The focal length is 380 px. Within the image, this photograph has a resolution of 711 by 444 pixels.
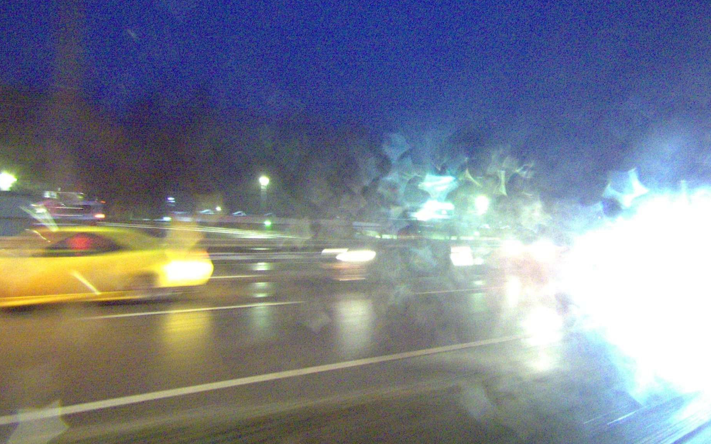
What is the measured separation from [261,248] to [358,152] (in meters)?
34.1

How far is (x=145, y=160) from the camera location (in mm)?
22871

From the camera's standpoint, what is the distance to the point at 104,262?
6.29 meters

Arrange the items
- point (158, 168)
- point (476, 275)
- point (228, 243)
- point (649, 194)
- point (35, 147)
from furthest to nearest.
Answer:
point (649, 194), point (35, 147), point (158, 168), point (228, 243), point (476, 275)

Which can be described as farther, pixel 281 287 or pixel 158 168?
pixel 158 168

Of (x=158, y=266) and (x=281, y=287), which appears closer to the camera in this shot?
(x=158, y=266)

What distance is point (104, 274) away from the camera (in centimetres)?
629

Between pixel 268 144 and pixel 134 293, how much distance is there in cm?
2220

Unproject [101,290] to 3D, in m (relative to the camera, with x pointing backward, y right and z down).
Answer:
(-6.27, -4.20, 1.08)

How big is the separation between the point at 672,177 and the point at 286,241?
42.7 metres

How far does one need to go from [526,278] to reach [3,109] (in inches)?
2114

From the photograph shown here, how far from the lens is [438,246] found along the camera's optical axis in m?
9.97

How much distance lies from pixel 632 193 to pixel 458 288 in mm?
56828

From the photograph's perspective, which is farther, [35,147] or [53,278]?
[35,147]

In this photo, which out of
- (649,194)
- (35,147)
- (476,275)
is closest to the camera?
(476,275)

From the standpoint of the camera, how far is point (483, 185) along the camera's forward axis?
172 feet

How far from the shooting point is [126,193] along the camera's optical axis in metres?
23.9

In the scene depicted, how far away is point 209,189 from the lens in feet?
86.9

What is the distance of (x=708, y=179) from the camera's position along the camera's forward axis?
36.2 m

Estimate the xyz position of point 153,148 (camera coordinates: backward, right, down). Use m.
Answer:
(-24.90, -13.17, -4.63)

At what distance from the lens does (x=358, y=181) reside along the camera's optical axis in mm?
50731

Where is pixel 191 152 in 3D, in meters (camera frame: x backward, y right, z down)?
(-24.98, -10.74, -4.41)

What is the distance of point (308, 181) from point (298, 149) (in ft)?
8.58
